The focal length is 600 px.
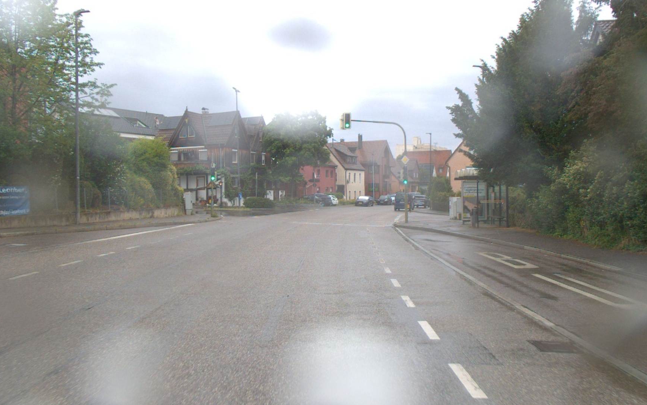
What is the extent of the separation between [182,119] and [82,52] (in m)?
40.3

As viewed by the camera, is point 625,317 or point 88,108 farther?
point 88,108

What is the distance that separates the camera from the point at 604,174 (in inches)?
663

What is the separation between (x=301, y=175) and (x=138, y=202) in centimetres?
3677

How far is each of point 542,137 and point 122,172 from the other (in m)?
20.0

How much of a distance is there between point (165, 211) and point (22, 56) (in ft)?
42.9

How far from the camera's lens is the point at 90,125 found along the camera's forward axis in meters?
29.9

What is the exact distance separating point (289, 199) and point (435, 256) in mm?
51542

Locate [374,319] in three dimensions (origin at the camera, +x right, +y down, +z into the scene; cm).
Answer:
(67, 146, 795)

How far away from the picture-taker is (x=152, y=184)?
3631 cm

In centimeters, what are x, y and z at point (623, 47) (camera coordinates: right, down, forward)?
(595, -292, 1192)

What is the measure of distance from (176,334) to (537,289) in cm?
654

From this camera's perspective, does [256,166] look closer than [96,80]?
No

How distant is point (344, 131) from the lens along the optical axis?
38660 mm

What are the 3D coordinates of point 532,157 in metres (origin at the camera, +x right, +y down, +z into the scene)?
(7.75, -1.58, 22.38)

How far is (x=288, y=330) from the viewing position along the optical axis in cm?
722

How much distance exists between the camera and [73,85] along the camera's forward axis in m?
25.8

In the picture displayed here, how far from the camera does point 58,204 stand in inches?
991

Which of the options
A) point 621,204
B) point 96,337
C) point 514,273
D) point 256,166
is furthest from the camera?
point 256,166

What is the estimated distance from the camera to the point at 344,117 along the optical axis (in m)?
38.0

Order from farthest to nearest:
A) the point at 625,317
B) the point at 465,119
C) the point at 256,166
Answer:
the point at 256,166 → the point at 465,119 → the point at 625,317

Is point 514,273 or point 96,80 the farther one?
point 96,80

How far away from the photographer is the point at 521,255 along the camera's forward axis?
16.7 metres
